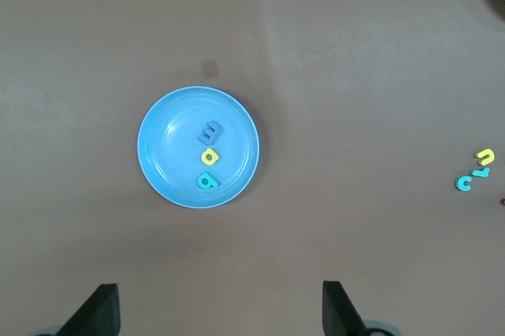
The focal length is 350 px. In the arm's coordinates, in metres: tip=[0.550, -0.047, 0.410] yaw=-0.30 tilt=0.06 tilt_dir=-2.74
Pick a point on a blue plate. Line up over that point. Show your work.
Blue plate: pixel (194, 120)
Going straight down, the gripper lands at: (249, 165)
Gap right in the image ≈ -0.091 m
Gap up in the image ≈ 0.074 m
Image right, in the arm's axes = (cos(yaw), sin(yaw)) = (cos(-0.30), sin(-0.30)) = (0.955, -0.296)
Image up, in the arm's axes = (-sin(yaw), cos(yaw)) = (0.296, 0.955)
Move = gap right * image right + gap up * image up = -0.091 * (0.955, -0.296) + 0.074 * (0.296, 0.955) = (-0.065, 0.098) m
New position = tip + move = (0.550, -0.047) + (-0.065, 0.098) = (0.485, 0.051) m
Length of the move = sqrt((-0.065)^2 + 0.098^2) = 0.118 m
Lined up to begin with (within 0.02 m)? 0.118 >= 0.02, so no
